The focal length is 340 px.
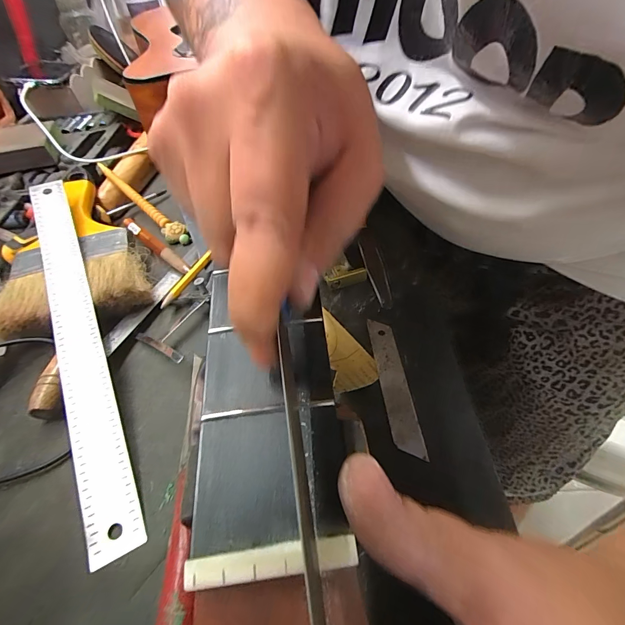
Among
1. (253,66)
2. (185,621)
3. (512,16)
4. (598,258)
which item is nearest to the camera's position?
(253,66)

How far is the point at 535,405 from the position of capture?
349mm

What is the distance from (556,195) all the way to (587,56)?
0.329 ft

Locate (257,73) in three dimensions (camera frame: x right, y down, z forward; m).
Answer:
(-0.014, -0.063, 0.089)

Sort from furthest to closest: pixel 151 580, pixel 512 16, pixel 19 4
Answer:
pixel 19 4, pixel 151 580, pixel 512 16

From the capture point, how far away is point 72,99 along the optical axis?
1.803ft

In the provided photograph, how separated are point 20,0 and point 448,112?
776mm

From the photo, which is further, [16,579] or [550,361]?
[550,361]

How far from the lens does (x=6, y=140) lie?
18.69 inches

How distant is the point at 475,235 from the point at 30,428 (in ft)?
1.135

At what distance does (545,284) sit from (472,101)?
19.2 cm

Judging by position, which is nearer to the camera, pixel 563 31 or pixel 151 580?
pixel 563 31

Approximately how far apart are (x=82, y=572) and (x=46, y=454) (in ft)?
0.263

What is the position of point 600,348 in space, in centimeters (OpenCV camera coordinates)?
(24.5, 3.0, 28.9)

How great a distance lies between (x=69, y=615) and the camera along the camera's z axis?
6.49 inches

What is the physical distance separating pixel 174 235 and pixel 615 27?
34.0 cm

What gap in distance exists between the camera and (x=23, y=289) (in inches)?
10.70

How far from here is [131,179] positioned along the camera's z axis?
0.418 m

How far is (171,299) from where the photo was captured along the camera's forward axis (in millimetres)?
285

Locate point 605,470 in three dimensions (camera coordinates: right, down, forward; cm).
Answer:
(38.5, 20.7, 44.6)

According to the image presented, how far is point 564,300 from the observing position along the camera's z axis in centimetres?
29.0

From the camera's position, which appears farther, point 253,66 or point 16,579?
point 16,579

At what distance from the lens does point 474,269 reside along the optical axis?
32.4 centimetres
